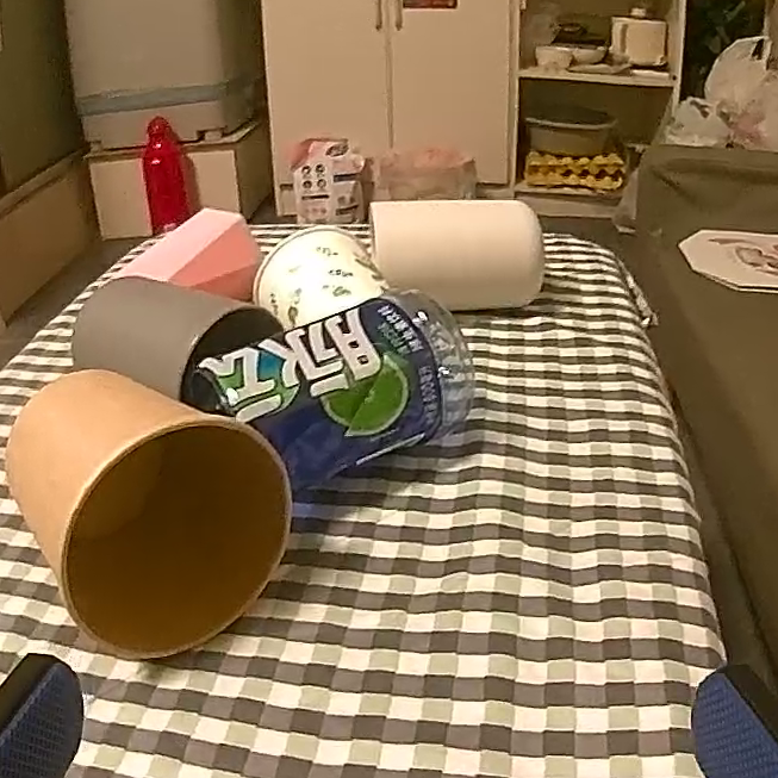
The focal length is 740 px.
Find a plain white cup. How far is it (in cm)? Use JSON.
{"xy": [458, 254], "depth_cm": 41.7}
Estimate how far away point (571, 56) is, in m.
1.89
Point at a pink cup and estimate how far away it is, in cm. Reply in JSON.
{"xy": [201, 260], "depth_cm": 42.7}
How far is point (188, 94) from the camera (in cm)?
182.7
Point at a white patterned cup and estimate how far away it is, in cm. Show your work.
Position in the image: (315, 278)
Edge pixels: (254, 296), (368, 252)
Size in the image = sqrt((368 - 254)^2 + (296 - 252)^2) = 122 px
Actual size: about 6.6 cm
Depth = focal length * actual size / size in the image = 740 * 6.6 / 122 = 40.0 cm
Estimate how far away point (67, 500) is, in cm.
20.5
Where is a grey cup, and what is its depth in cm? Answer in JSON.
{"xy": [142, 337], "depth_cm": 31.7}
